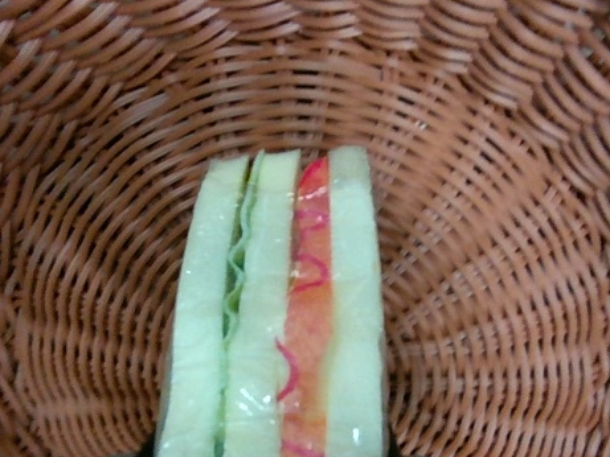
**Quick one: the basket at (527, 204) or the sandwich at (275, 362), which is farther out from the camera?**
the basket

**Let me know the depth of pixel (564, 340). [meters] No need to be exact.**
approx. 0.17m

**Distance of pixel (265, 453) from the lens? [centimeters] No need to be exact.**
approx. 10cm

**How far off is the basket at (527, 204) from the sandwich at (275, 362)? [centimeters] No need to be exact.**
approx. 10cm

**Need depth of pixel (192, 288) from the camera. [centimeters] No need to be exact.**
approx. 12cm

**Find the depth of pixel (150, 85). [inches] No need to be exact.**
approx. 7in

